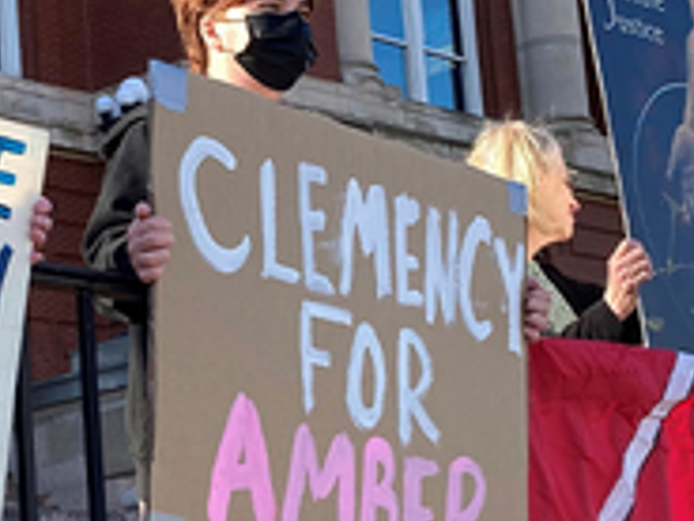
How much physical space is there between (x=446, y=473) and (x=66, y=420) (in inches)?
504

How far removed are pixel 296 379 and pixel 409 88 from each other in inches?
808

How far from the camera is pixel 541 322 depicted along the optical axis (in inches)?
152

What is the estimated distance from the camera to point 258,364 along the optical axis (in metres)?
3.23

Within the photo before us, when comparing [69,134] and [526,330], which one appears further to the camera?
[69,134]

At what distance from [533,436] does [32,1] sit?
17.6m

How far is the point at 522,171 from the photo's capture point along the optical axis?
4518 millimetres

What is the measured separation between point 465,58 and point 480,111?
2.37ft

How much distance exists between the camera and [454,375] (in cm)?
363

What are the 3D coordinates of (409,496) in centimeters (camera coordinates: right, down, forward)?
(11, 44, 346)

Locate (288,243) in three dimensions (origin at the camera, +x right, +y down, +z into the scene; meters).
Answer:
(-0.11, -0.03, 3.36)

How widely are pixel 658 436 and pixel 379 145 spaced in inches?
39.7

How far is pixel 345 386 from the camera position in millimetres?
3386

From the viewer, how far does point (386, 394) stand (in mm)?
3472

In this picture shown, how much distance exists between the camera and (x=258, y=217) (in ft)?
10.9

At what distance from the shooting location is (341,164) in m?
3.53

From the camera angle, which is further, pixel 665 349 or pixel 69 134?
pixel 69 134

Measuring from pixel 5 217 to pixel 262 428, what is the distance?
22.8 inches

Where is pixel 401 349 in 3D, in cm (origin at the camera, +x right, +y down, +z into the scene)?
(10, 17, 353)

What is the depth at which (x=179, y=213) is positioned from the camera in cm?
318
